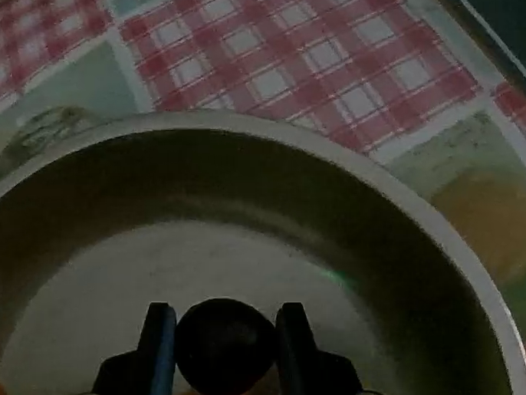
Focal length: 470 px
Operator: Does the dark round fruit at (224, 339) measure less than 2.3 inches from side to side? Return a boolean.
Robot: true
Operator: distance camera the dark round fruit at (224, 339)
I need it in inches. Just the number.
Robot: 4.5
